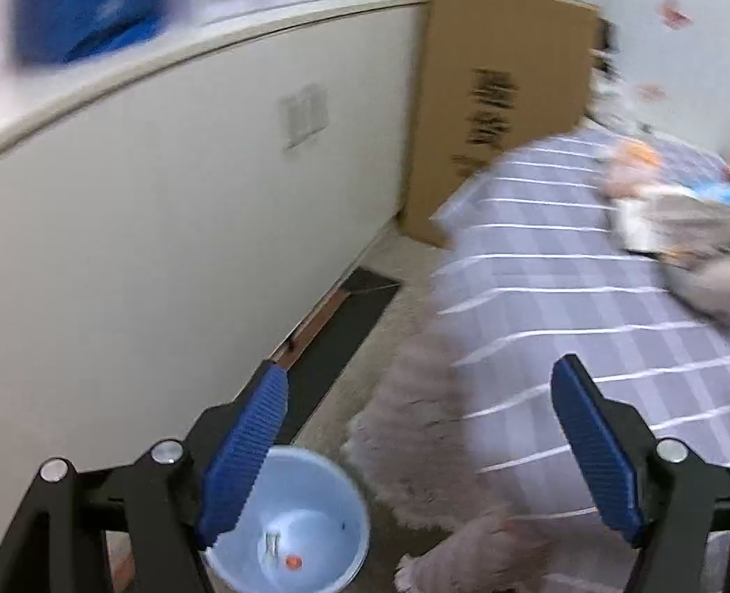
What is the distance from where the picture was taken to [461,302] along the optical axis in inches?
10.04

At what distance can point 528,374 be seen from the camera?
8.21 inches

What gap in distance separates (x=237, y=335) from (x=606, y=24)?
1.56m

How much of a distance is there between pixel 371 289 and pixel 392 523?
0.68 metres

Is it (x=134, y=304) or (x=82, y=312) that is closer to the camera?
(x=82, y=312)

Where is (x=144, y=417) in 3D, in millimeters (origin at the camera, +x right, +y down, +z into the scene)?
(-374, 208, 636)

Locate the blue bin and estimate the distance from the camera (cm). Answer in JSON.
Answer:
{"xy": [302, 544], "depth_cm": 71.8}

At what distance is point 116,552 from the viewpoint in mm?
627

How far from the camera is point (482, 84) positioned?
98.3 centimetres

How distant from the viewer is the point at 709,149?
1273 mm

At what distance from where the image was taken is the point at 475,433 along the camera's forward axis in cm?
21.3

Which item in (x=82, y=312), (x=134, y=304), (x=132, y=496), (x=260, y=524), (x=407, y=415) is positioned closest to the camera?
(x=132, y=496)

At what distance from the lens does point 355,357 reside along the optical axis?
42.49 inches

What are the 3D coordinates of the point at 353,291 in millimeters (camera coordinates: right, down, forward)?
(-34, -14, 1243)

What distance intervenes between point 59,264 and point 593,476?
53.3 centimetres

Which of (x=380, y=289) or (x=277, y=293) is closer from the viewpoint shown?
(x=277, y=293)

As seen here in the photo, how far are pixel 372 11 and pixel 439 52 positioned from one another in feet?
0.92

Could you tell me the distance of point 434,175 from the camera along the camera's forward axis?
123.7cm
